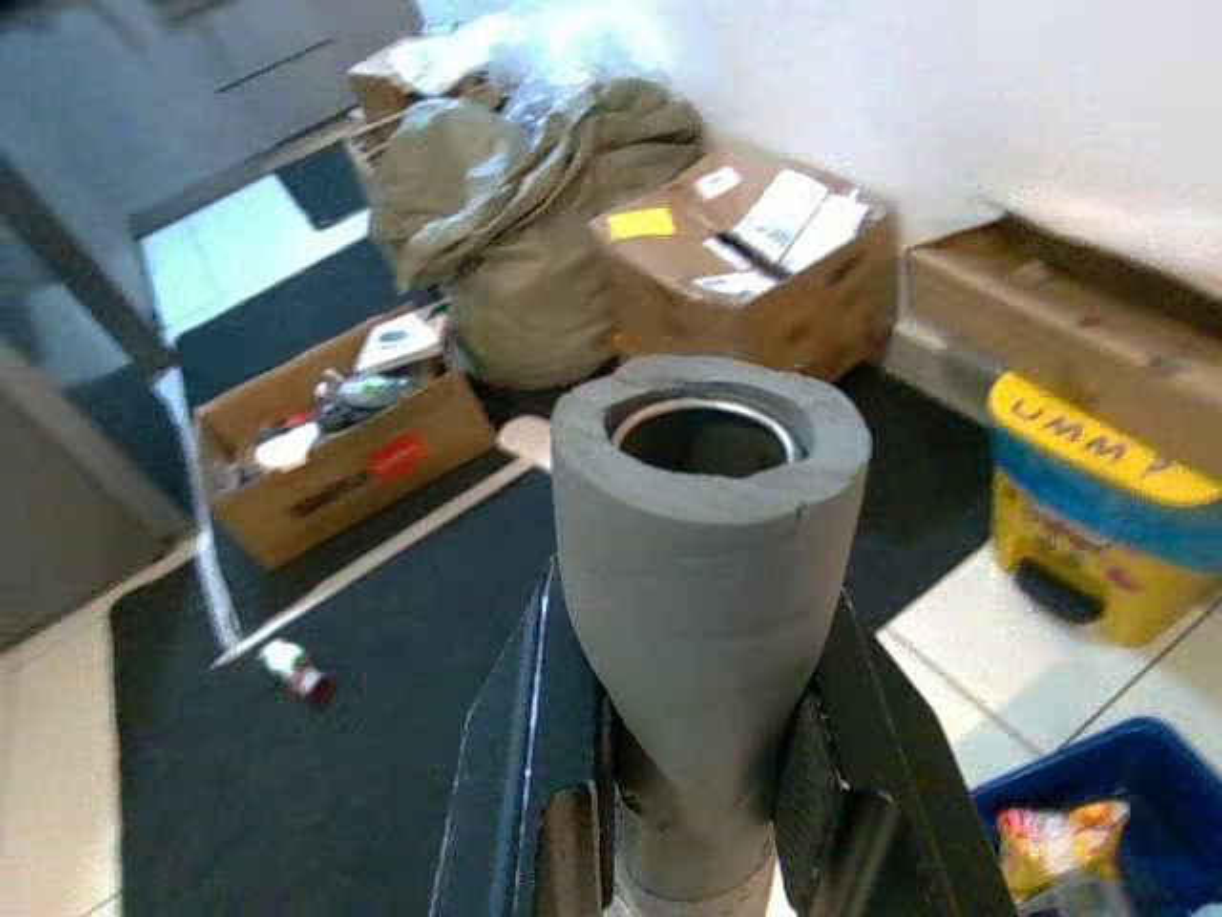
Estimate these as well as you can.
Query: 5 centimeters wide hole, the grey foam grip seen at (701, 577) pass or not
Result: yes
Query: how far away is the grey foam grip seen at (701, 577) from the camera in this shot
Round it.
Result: approx. 6 centimeters
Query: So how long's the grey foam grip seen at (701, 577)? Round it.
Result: approx. 5 centimeters
